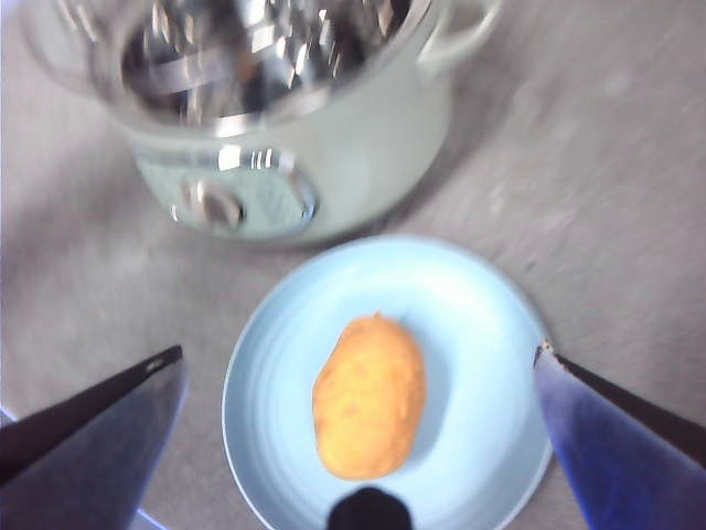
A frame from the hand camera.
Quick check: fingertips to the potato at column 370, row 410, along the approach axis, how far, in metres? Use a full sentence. Looking down the gripper's axis, the fingertips are behind the potato at column 370, row 410 by 0.10 metres.
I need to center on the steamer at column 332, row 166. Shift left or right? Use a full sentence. Measured against the claw, the steamer at column 332, row 166 lies left.
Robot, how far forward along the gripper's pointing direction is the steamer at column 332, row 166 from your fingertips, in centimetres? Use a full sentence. Projected onto the approach axis, the distance from the fingertips to the steamer at column 332, row 166 comes to 20 centimetres.
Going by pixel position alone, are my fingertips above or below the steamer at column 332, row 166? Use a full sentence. The fingertips appear below the steamer at column 332, row 166 in the picture.
